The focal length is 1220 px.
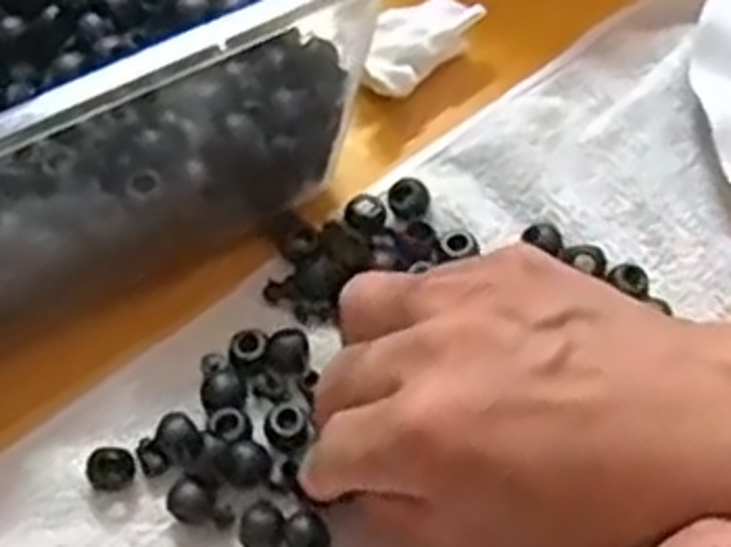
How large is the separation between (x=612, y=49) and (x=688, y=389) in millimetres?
208

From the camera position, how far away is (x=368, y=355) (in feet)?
1.16

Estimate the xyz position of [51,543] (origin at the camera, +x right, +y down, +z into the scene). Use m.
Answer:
(-0.100, 0.086, 0.394)

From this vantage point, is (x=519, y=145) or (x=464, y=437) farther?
(x=519, y=145)

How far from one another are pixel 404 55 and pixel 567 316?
0.542 ft

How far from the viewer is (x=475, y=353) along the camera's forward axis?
12.78 inches

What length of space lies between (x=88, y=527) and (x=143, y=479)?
22 mm

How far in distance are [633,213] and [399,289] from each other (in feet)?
0.41

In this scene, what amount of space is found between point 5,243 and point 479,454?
0.596 feet

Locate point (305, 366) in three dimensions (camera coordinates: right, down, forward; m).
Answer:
(-0.020, 0.031, 0.418)

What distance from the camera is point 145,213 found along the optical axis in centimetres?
42.8

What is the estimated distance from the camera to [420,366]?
32.8 cm

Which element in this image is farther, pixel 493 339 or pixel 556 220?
pixel 556 220

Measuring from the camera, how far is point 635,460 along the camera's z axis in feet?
1.04

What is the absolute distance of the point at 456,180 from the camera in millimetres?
466

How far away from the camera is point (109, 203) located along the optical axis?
16.41 inches

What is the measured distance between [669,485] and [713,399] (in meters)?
0.03

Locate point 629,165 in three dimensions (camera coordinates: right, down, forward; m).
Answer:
(0.101, -0.041, 0.464)

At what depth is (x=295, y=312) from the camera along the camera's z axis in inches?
17.00

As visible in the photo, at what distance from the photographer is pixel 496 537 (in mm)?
330
